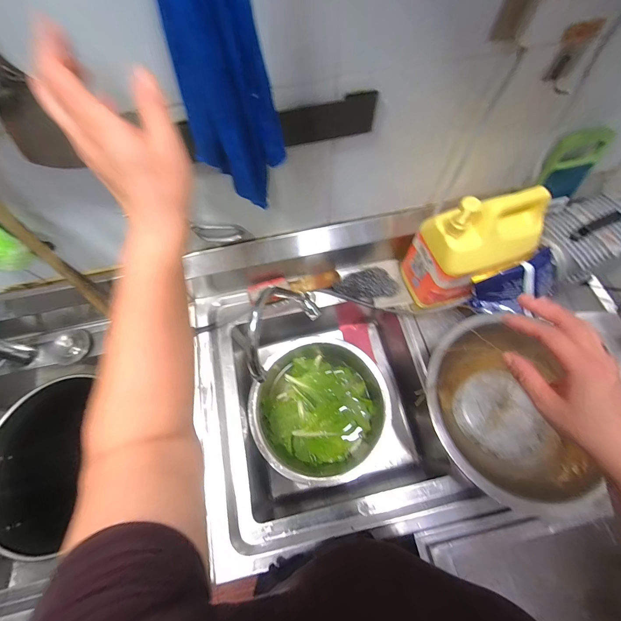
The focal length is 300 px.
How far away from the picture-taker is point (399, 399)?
0.805 m

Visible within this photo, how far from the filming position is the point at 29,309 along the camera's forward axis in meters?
0.699

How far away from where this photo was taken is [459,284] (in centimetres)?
58.0

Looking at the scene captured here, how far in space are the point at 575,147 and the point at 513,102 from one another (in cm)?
19.9

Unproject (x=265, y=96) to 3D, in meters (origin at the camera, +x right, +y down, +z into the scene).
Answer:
(-0.052, -0.244, 0.336)

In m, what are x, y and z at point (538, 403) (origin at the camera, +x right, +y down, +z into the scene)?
(0.216, 0.088, 0.281)

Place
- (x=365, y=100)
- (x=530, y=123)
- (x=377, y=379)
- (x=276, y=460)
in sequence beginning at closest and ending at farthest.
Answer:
(x=365, y=100)
(x=530, y=123)
(x=276, y=460)
(x=377, y=379)

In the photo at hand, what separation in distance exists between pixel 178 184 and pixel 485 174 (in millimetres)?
641

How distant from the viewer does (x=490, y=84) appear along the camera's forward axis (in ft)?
1.374

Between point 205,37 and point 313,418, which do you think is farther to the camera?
point 313,418

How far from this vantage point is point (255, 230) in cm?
60.5

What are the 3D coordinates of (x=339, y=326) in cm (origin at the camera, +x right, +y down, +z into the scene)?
(8.9, 4.7, 90.2)

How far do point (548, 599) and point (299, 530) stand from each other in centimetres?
50.1

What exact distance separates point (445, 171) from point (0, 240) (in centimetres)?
74.2

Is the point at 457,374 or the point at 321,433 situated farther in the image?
the point at 321,433

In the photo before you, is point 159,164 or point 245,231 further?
point 245,231

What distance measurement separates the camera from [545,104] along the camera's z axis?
465 millimetres

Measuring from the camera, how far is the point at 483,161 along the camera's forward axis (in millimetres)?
609

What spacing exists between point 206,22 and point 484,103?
1.303 feet

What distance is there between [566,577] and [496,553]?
11.2 centimetres

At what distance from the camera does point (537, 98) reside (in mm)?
468

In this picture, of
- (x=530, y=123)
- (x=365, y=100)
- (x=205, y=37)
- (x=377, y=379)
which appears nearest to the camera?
(x=205, y=37)

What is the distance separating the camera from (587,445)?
0.258 meters
